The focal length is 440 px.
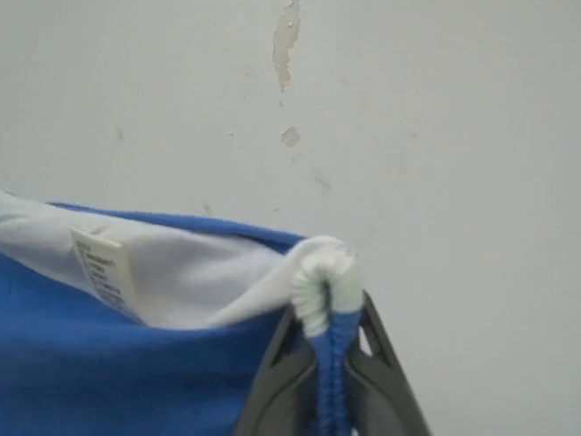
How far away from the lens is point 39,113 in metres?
0.45

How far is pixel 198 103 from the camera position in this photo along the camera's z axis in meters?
0.38

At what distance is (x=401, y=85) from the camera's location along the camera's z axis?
0.31 metres

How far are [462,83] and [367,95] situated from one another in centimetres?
6.7

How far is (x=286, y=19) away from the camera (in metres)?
0.35

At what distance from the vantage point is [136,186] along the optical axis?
39.6 centimetres

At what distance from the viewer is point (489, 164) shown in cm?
28.0

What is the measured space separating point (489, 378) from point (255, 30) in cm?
31.4

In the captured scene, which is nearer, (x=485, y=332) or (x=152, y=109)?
(x=485, y=332)

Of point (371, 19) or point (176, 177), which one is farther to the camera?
point (176, 177)

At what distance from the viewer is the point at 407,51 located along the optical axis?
12.13 inches

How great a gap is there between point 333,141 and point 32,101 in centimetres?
31.6

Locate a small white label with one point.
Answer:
(100, 274)

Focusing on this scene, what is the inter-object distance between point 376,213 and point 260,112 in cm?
12.4

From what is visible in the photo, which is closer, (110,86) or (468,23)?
(468,23)

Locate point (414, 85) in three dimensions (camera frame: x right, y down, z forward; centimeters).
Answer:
(8.7, -9.3, 30.5)

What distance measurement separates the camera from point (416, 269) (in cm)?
29.7

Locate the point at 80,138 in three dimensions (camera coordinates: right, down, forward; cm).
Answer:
(-19.3, -7.3, 42.6)
